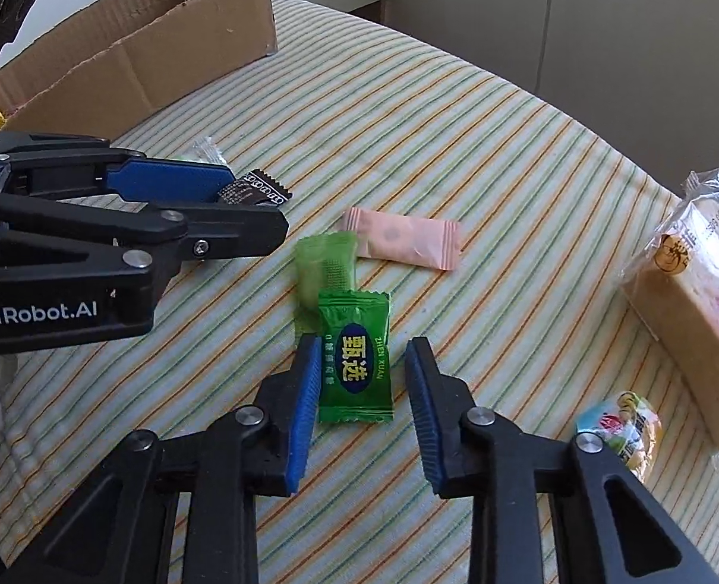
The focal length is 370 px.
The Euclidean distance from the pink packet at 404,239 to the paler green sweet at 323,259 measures 3.3 cm.
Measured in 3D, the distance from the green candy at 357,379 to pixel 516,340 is 6.1 cm.
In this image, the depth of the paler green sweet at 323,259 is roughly 13.8 cm.
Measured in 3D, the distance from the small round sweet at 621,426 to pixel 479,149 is 14.1 cm.
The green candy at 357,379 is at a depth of 12.0 cm.
